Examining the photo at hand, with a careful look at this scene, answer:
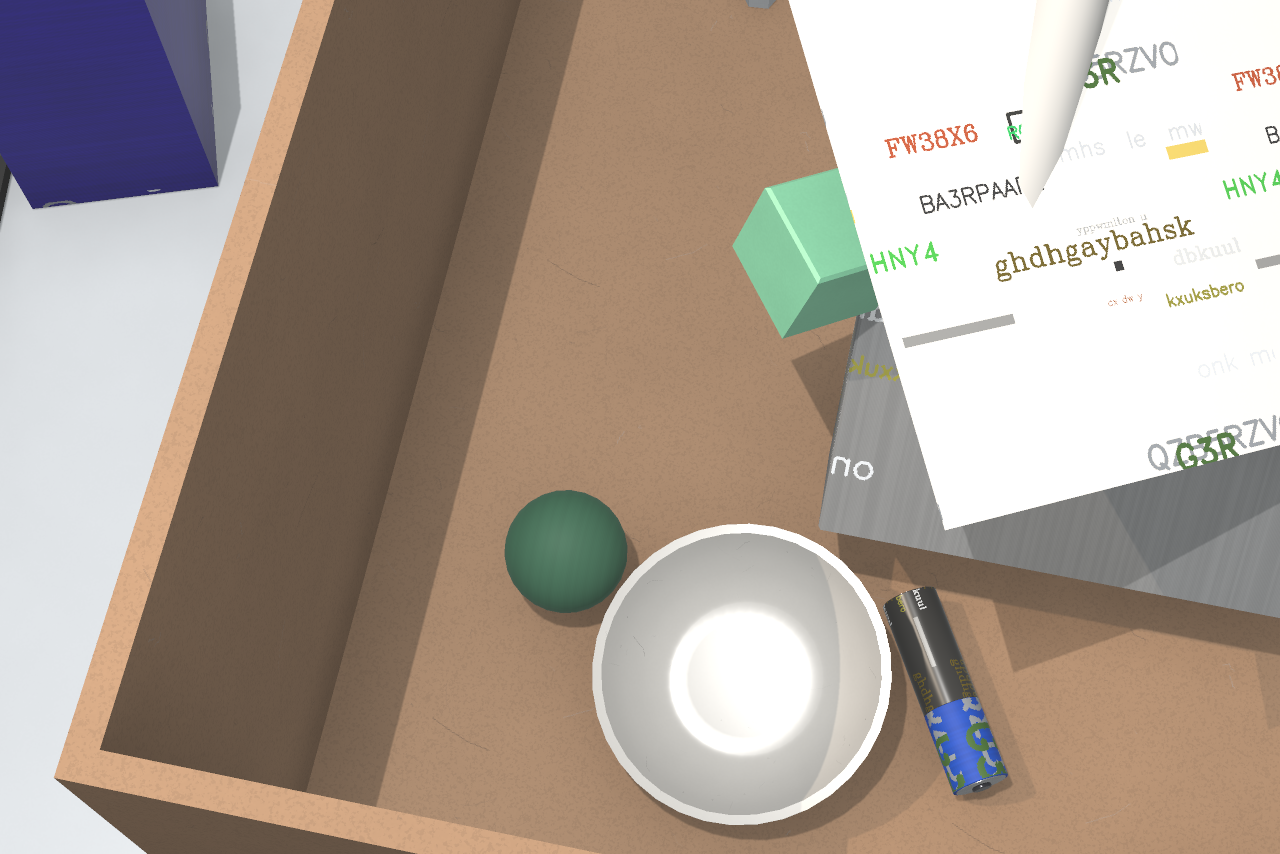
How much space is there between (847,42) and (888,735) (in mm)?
227

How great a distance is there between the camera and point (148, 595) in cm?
44.1

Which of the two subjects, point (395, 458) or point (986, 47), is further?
point (395, 458)

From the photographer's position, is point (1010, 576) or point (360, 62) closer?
point (360, 62)

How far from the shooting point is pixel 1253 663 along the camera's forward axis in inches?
25.89

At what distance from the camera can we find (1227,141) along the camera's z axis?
0.580m

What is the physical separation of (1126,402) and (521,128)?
274 mm

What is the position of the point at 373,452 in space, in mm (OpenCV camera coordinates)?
(-86, 8, 647)

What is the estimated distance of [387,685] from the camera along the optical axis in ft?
2.150

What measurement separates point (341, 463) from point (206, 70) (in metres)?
0.206

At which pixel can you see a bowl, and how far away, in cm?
(741, 674), 64.8 cm

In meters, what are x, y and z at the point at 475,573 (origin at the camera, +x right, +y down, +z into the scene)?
(-0.055, 0.049, 0.670)

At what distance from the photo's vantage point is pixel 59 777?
425mm

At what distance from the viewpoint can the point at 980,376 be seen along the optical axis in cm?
54.5

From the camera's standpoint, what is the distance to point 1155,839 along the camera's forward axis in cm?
63.6

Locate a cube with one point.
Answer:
(806, 254)

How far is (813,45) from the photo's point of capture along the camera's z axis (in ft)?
1.818

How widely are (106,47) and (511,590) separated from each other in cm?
21.9
